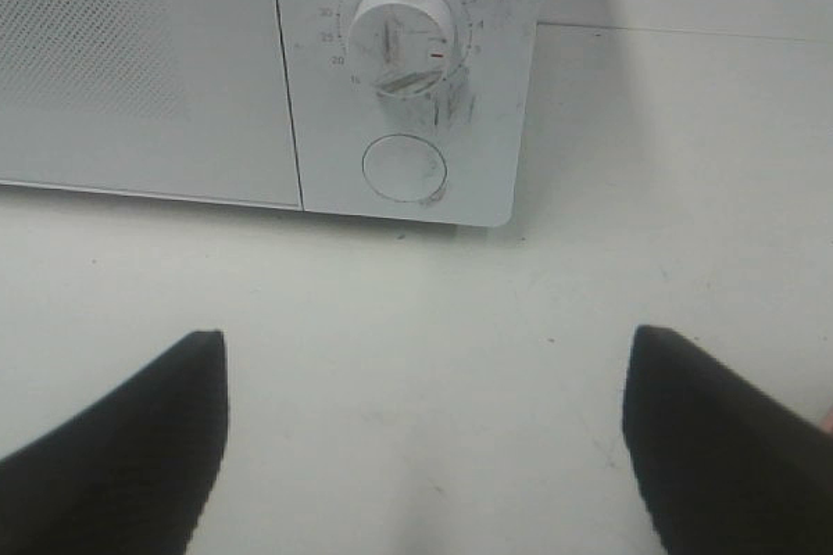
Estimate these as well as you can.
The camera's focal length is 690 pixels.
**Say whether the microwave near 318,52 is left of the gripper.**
Yes.

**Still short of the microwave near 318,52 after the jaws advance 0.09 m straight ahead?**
Yes.

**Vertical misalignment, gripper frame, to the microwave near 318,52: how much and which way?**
0.030 m up.

